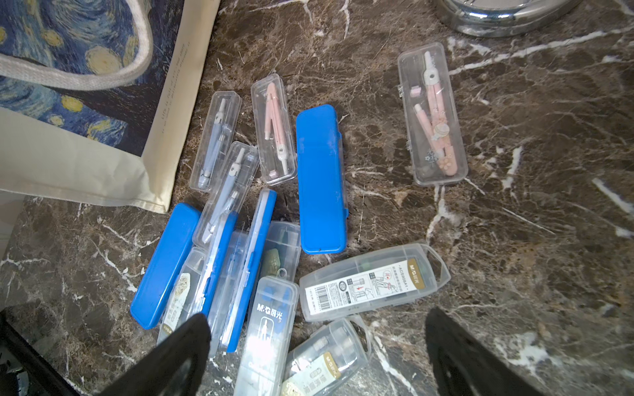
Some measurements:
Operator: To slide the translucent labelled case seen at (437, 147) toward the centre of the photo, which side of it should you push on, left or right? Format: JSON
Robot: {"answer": "right"}
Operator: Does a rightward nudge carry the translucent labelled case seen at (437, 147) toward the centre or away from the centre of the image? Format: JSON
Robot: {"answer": "away from the centre"}
